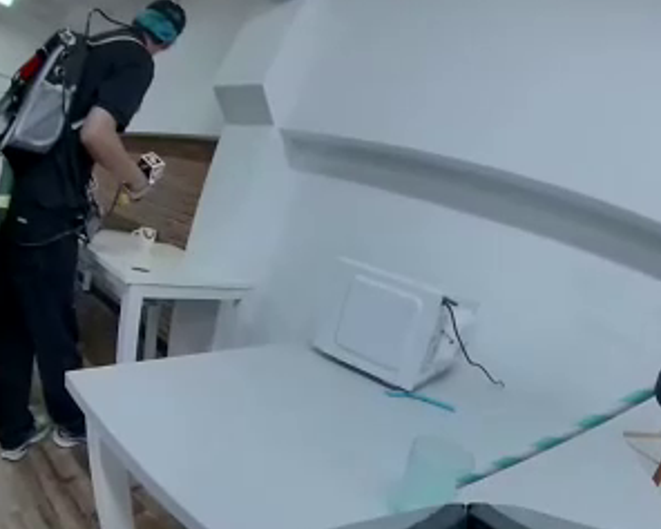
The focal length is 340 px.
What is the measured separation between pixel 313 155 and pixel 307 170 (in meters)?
0.085

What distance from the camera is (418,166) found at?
1.435m

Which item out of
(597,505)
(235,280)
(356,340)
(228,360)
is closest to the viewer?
(597,505)

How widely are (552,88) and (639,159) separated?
42.0 cm

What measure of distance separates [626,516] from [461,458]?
1.255 feet

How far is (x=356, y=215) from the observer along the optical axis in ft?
5.163

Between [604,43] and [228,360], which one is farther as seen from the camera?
[604,43]

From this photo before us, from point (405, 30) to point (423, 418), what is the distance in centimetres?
161.5

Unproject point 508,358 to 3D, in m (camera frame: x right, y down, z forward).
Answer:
(0.638, 0.335, 1.083)

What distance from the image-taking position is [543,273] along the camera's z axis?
3.490 ft

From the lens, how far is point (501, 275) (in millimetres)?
1156

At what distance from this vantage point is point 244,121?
1.842 meters

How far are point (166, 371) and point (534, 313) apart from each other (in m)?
1.121

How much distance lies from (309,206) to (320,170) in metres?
0.183

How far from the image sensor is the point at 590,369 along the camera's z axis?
89.8 cm

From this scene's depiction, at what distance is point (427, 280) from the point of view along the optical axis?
52.15 inches

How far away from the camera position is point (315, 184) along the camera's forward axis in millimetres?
1740

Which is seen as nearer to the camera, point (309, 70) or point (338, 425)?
point (338, 425)

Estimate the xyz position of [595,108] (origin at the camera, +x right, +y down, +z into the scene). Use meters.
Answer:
(0.864, -0.621, 0.938)

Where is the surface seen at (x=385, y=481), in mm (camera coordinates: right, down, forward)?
(56, 289, 396)

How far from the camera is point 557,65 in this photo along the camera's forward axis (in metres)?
1.040

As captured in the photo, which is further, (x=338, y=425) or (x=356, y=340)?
(x=356, y=340)

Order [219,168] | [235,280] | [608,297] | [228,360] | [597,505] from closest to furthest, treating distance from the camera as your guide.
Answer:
[597,505], [228,360], [608,297], [235,280], [219,168]
